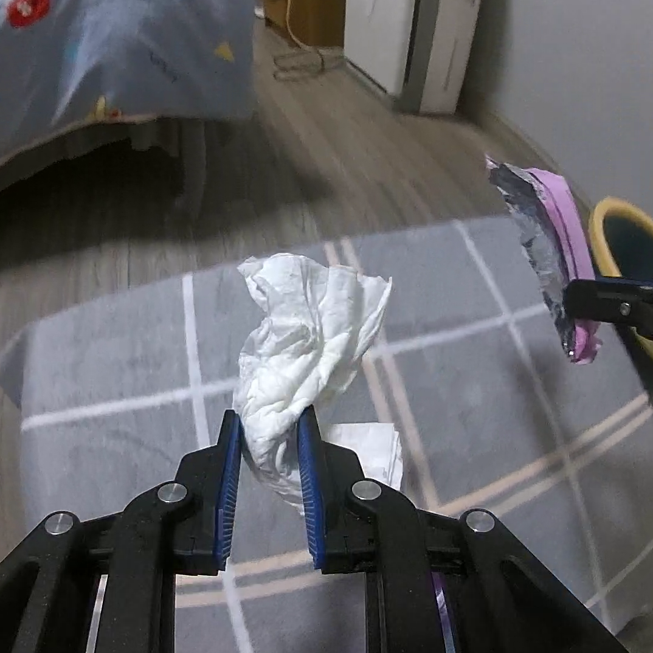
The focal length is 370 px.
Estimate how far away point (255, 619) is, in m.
0.167
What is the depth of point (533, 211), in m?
0.145
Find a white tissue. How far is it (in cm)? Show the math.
Location: (323, 320)
Edge pixels: (251, 470), (320, 264)
Size in the image = √((320 - 251)² + (470 - 264)²) = 217 px
True size ≈ 7.7 cm
Distance from the camera = focal length × true size / size in the image = 370 × 7.7 / 217 = 13.1 cm
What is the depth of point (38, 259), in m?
0.623
